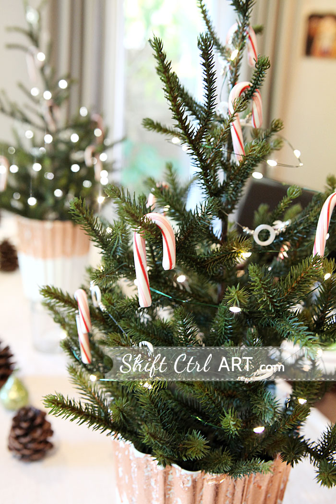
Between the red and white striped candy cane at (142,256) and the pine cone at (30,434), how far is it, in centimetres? About 27.0 cm
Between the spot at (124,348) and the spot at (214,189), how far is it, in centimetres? About 14.8 cm
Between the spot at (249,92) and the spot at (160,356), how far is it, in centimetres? About 22.2 cm
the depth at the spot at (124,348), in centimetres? About 56.4 cm
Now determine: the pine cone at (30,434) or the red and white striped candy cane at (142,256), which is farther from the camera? The pine cone
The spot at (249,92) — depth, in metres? About 0.572 m
